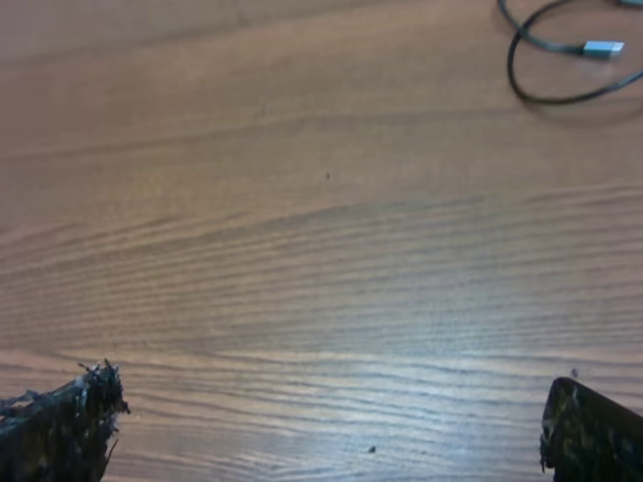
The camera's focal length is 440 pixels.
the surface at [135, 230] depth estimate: 0.396 m
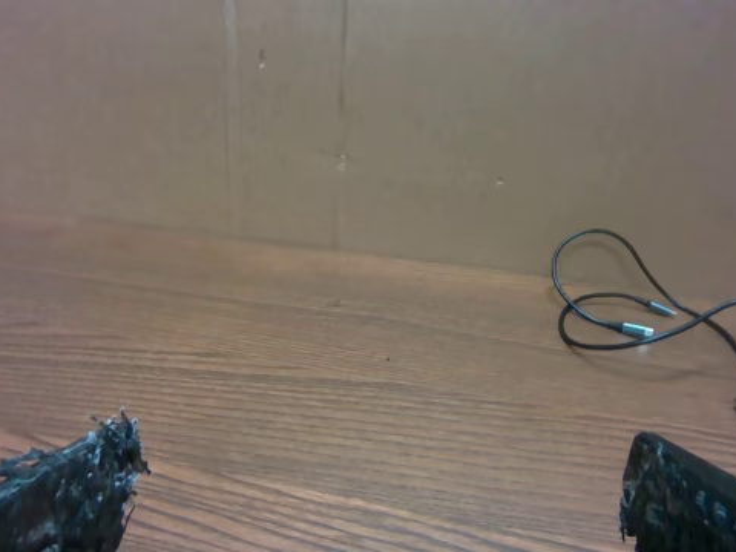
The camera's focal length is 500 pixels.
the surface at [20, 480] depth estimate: 0.070 m
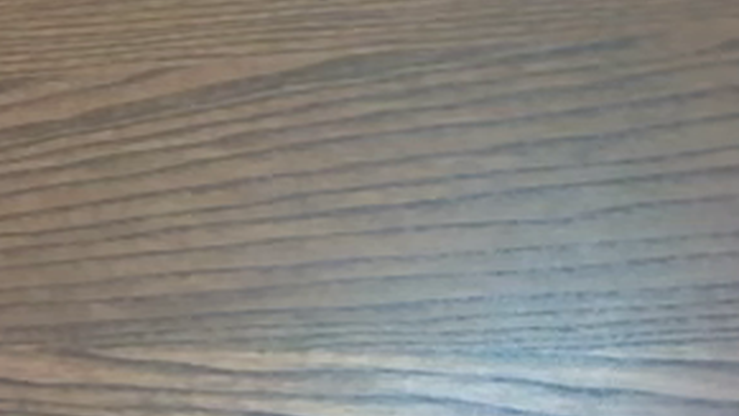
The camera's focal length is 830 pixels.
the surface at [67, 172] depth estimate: 0.342 m
